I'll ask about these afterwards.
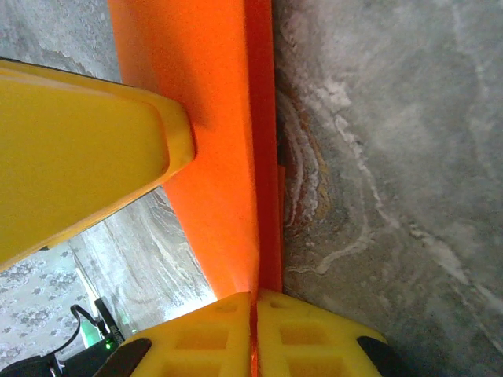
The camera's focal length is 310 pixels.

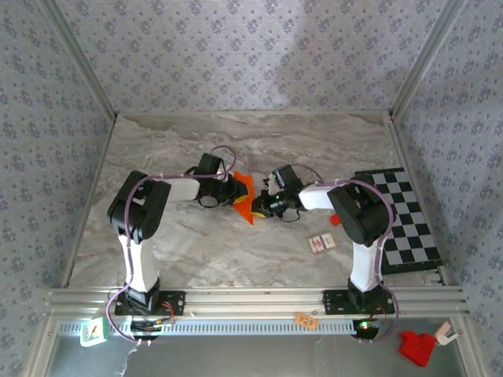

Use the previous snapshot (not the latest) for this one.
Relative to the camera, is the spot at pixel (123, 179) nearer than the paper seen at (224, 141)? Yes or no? yes
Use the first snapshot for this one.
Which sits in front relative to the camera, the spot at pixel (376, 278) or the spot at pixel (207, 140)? the spot at pixel (376, 278)
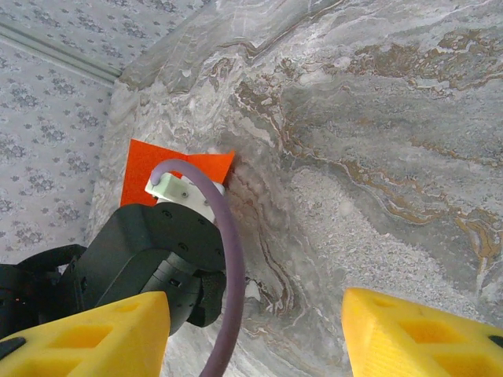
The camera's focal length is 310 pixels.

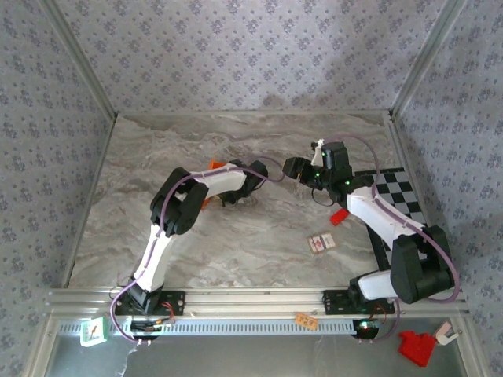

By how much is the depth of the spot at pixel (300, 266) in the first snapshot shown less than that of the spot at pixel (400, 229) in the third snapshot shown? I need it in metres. 0.140 meters
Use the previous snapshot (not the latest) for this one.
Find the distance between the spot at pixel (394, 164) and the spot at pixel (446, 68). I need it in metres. 0.076 meters
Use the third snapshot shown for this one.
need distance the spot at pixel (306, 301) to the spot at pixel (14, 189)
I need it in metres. 0.656 meters
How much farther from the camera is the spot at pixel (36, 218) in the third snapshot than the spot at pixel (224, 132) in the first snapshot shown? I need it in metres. 0.570 meters
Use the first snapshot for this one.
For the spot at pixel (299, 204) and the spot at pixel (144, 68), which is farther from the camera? the spot at pixel (144, 68)
